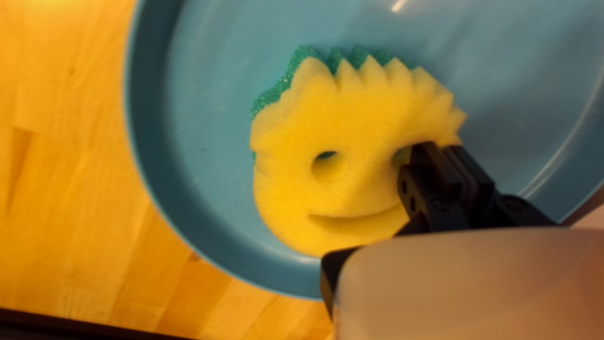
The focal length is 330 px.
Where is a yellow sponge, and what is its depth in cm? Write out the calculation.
Pixel: (353, 125)
Endpoints: (279, 239), (399, 60)
Size in pixels = sqrt((399 - 279)**2 + (239 - 60)**2) = 216 px
Actual size ~ 9.6 cm
Depth = focal length * actual size / size in pixels = 330 * 9.6 / 216 = 14.7 cm
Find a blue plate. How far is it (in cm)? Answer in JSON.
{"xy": [147, 144], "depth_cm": 15.3}
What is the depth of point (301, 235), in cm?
16.2
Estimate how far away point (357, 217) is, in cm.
16.9
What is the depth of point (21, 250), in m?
0.207
